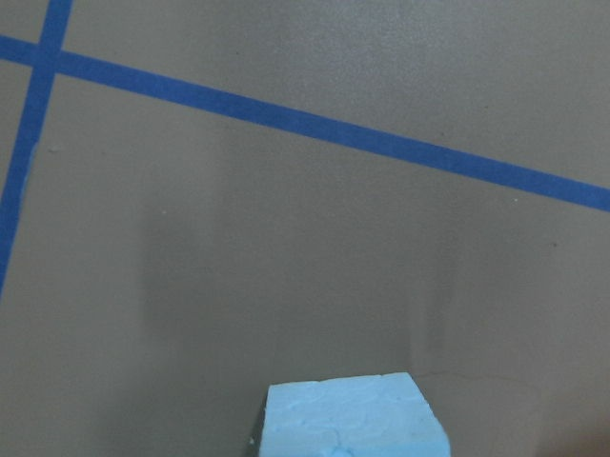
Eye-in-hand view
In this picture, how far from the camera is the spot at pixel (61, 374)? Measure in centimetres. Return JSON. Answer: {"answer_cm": 19.4}
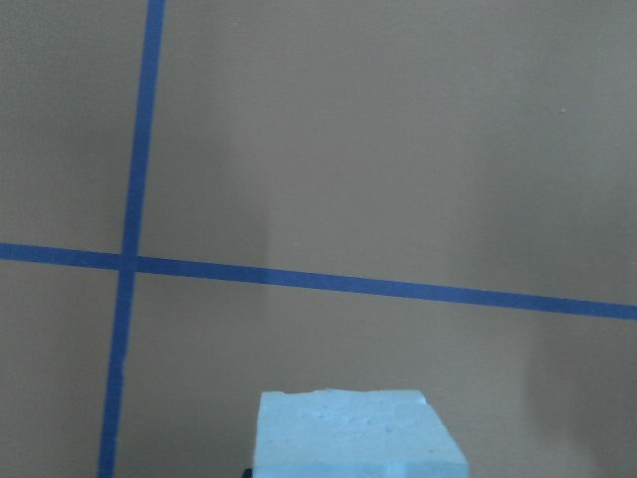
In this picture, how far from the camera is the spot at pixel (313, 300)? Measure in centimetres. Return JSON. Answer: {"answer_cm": 30.0}
